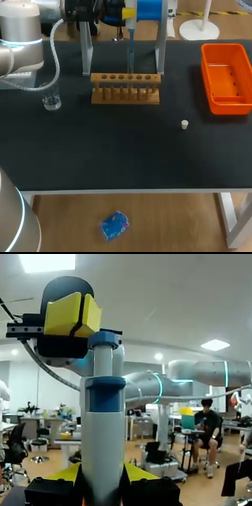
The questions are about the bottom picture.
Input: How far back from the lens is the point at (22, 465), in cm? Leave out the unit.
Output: 219.4
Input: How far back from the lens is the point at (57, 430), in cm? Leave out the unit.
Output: 361.5
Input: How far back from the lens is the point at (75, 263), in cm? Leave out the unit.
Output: 145.5
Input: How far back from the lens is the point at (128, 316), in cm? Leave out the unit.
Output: 292.0
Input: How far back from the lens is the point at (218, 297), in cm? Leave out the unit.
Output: 200.4
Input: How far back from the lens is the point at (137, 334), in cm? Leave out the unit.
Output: 373.3
